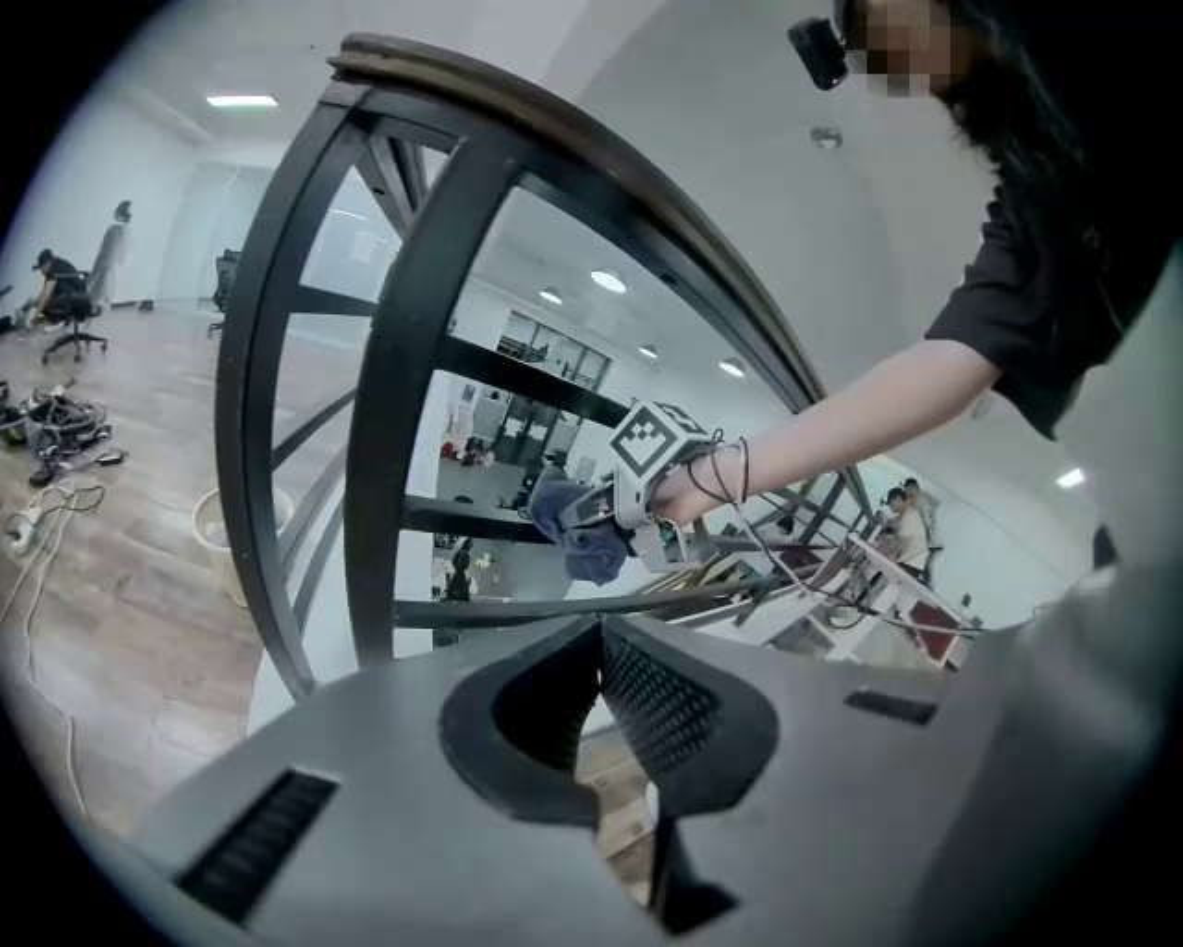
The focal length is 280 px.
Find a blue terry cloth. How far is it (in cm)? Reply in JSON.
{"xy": [594, 550], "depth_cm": 32.5}
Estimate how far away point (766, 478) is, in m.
0.241
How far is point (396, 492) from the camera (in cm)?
23.7
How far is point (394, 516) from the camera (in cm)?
24.7
